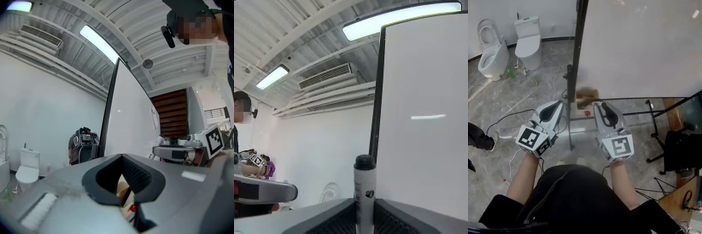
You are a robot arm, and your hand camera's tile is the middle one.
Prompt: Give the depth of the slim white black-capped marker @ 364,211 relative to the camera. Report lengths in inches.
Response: 3.5 in

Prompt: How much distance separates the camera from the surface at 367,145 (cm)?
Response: 215.0 cm

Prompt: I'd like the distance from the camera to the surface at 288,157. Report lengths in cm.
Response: 317.5 cm

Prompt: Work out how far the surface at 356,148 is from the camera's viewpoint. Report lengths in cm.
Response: 223.4 cm

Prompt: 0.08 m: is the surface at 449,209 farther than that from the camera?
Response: yes

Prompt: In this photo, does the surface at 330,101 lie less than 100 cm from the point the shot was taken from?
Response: no

